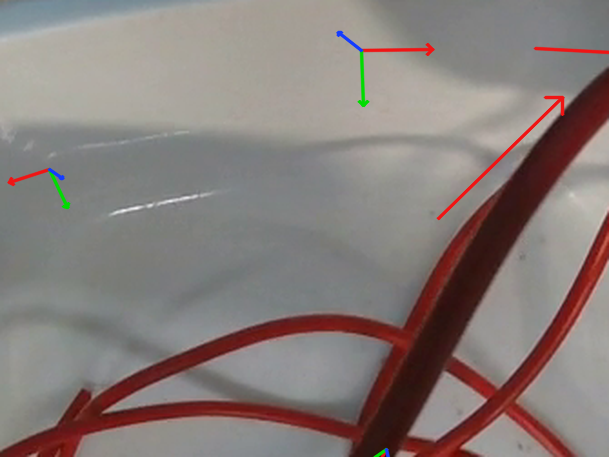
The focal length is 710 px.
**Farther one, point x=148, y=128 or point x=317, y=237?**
point x=317, y=237

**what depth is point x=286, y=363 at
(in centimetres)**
14.6

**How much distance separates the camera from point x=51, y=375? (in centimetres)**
15.0

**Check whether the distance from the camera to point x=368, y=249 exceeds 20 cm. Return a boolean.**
false

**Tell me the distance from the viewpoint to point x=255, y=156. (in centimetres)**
13.8

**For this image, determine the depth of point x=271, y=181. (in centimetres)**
14.5

